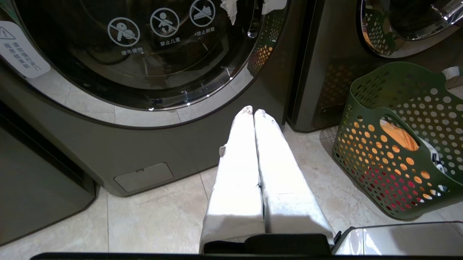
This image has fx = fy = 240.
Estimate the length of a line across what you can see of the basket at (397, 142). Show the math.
Actual span ≈ 46.0 cm
Edge pixels: (397, 61), (397, 219)
Span in pixels = 219 - 61 = 158 px
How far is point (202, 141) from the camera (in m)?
0.678
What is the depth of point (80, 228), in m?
0.739
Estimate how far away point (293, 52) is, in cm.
59.1
